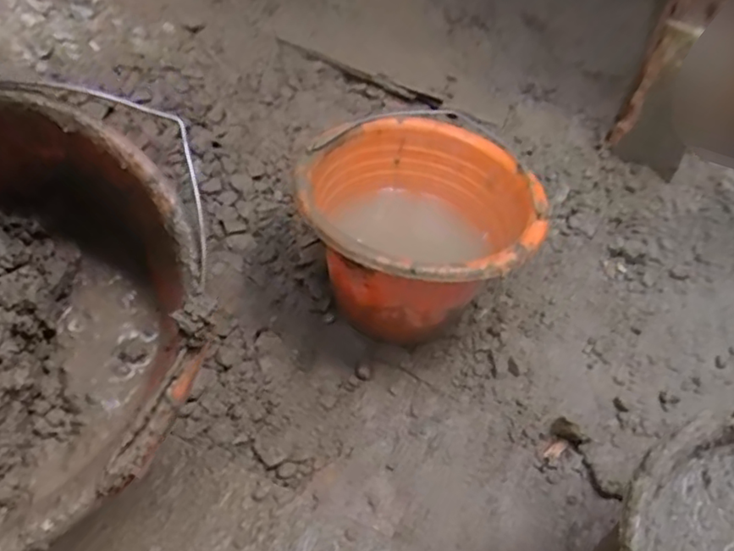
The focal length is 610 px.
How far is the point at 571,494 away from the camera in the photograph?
58.7cm

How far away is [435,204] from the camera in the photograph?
70.4 centimetres

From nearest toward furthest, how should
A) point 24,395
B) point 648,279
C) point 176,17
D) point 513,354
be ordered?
1. point 24,395
2. point 513,354
3. point 648,279
4. point 176,17

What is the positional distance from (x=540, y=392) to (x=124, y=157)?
487mm

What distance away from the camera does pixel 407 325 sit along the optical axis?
0.631 meters

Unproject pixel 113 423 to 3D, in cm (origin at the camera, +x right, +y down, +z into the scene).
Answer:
(-14.5, 8.4, 34.9)

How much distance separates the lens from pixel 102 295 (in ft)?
1.292

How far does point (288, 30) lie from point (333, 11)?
0.098m

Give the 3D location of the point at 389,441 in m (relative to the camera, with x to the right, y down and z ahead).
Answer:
(0.023, 0.163, 0.599)

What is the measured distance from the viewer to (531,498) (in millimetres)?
580

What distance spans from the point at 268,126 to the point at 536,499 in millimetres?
548

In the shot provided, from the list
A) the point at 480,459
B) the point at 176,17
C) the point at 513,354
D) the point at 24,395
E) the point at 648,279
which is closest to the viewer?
the point at 24,395

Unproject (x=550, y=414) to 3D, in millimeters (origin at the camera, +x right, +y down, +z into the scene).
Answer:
(192, 145, 632)

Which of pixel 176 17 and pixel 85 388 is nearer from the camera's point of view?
pixel 85 388

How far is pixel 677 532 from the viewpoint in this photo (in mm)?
413

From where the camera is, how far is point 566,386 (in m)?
0.660

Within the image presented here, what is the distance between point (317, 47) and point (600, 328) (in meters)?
0.570

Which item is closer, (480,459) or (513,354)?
(480,459)

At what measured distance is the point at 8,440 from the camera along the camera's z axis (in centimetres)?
33.3

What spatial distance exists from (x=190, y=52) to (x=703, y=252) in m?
0.759

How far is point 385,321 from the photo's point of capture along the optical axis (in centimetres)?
64.9

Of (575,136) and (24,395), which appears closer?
(24,395)

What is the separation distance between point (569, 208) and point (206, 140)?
1.587ft
